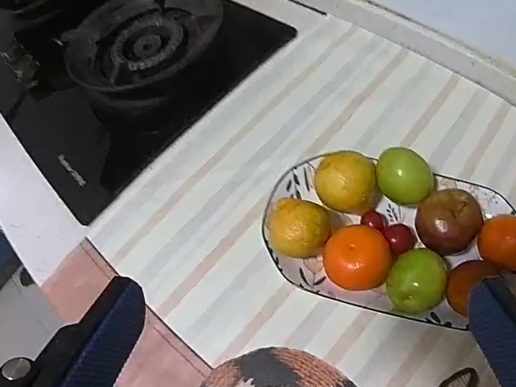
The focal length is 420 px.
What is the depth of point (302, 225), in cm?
37.8
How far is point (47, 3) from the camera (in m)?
0.669
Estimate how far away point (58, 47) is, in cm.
64.3
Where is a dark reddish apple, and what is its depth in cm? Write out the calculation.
Location: (449, 220)
Opposite edges: (423, 244), (474, 197)
Apparent span = sqrt((474 - 423)^2 + (244 - 197)^2) = 69 px
Actual span: about 6.6 cm
Distance from the camera = focal length * actual span / apparent span = 420 * 6.6 / 69 = 40.2 cm
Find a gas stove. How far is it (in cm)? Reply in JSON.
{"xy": [137, 51], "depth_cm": 58.8}
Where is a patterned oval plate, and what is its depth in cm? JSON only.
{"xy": [285, 184], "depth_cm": 44.4}
